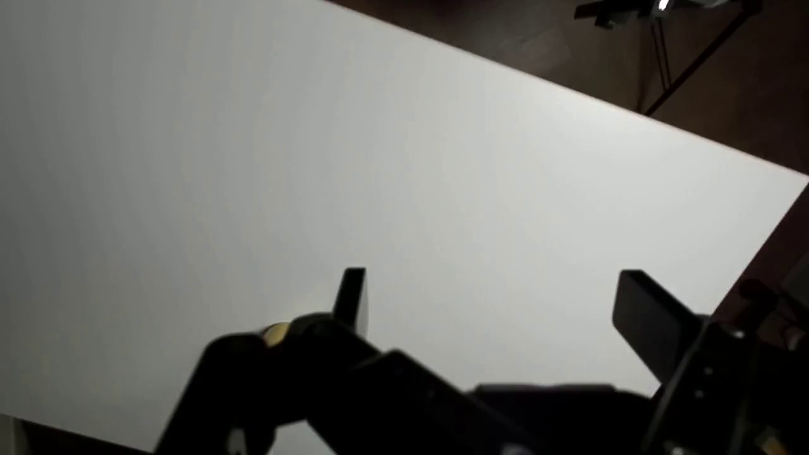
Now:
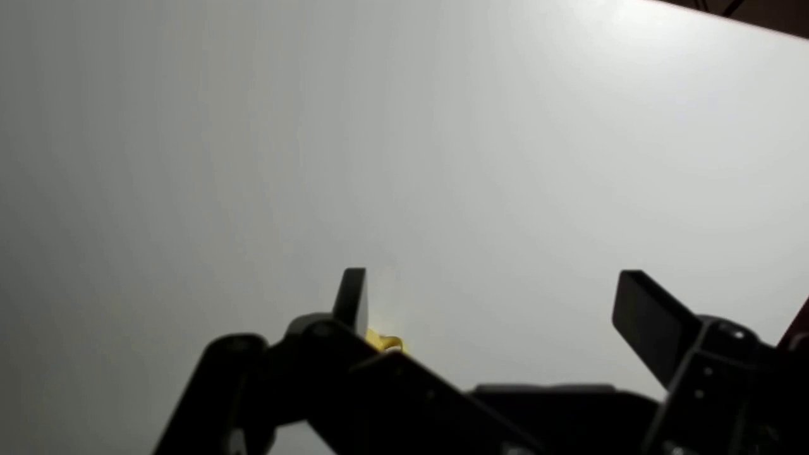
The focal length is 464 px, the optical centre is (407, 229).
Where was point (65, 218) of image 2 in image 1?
[50, 207]
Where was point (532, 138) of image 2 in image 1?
[450, 187]
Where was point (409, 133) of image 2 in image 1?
[346, 171]
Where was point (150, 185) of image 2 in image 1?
[124, 188]
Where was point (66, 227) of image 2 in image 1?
[50, 214]
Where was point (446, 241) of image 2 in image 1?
[373, 264]
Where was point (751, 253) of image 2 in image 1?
hidden
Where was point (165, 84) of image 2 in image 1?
[145, 108]
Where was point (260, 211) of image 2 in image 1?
[215, 220]
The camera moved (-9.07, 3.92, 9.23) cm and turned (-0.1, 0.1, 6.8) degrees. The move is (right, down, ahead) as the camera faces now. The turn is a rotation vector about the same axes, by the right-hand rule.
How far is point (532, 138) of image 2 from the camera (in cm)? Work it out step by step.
Same point in image 1: (450, 187)
Lens distortion: small
Corrected for the turn = (450, 187) rotated by (0.1, -0.1, -6.8) degrees = (444, 181)
Disparity in x = 444 − 532 = -88 px
Pixels from centre = 444 − 407 = 37 px
Depth = (focal length × move right − pixels from centre × move ahead) / disparity = (464 × (-9.07) − 37 × 9.23) / (-88) = (-4208.48 − 341.51) / (-88) = -4549.99 / (-88) = 51.7 cm
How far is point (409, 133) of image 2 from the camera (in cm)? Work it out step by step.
Same point in image 1: (346, 171)
Lens distortion: small
Corrected for the turn = (346, 171) rotated by (0.1, -0.1, -6.8) degrees = (339, 178)
Disparity in x = 339 − 409 = -70 px
Pixels from centre = 339 − 407 = -68 px
Depth = (focal length × move right − pixels from centre × move ahead) / disparity = (464 × (-9.07) − (-68) × 9.23) / (-70) = (-4208.48 − (-627.64)) / (-70) = -3580.84 / (-70) = 51.2 cm
